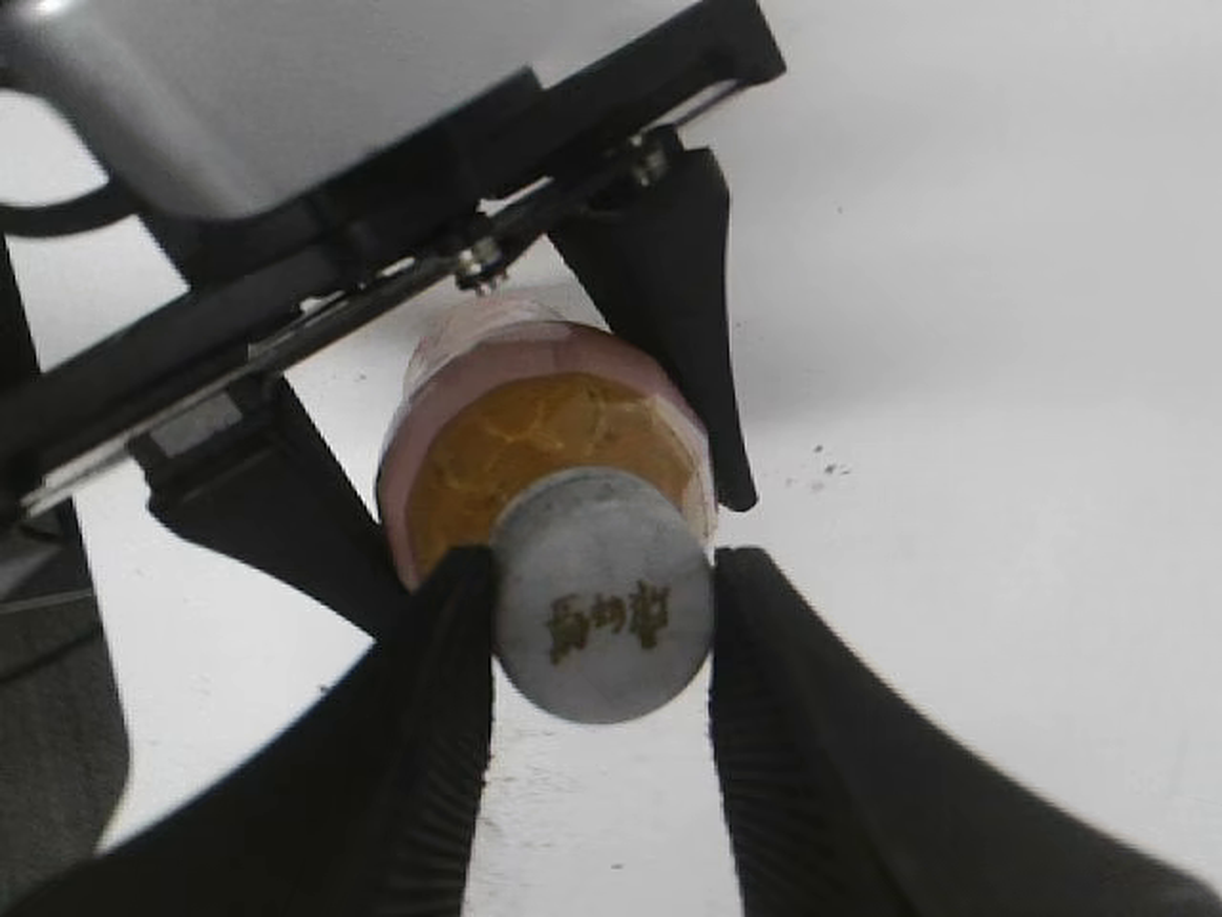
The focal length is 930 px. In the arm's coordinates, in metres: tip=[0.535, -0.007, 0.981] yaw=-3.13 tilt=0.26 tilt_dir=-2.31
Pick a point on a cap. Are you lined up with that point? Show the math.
Cap: pixel (606, 619)
Where the gripper would land: (606, 619)
Offset right in the image ≈ -0.002 m
Offset up in the image ≈ 0.004 m
Image right, in the arm's axes = (cos(yaw), sin(yaw)) = (cos(-3.13), sin(-3.13)) = (-1.000, -0.012)
Image up, in the arm's axes = (-sin(yaw), cos(yaw)) = (0.012, -1.000)
Move = offset right × image right + offset up × image up = -0.002 × (-1.000, -0.012) + 0.004 × (0.012, -1.000) = (0.002, -0.004) m
Target = tip + move = (0.535, -0.007) + (0.002, -0.004) = (0.537, -0.011) m
Distance to move = √(0.002² + (-0.004)²) = 0.004 m
Lined up (within 0.02 m)? 0.004 < 0.02, so yes
